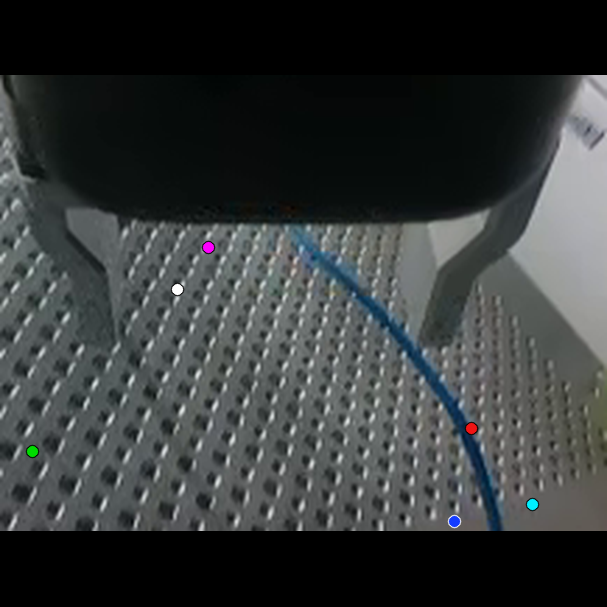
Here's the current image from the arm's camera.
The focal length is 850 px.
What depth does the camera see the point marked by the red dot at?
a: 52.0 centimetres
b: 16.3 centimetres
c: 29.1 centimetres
a
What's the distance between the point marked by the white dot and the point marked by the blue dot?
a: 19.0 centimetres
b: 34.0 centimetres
a
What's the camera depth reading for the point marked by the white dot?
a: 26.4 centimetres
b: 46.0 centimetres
b
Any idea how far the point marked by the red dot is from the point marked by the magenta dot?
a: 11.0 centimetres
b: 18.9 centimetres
b
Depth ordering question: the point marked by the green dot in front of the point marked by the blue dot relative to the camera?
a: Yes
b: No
a
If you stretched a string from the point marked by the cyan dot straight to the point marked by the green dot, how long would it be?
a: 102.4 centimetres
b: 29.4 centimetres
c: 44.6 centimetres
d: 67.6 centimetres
b
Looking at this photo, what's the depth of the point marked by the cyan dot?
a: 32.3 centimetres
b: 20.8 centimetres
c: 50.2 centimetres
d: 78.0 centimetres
c
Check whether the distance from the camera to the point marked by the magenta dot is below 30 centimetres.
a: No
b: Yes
a
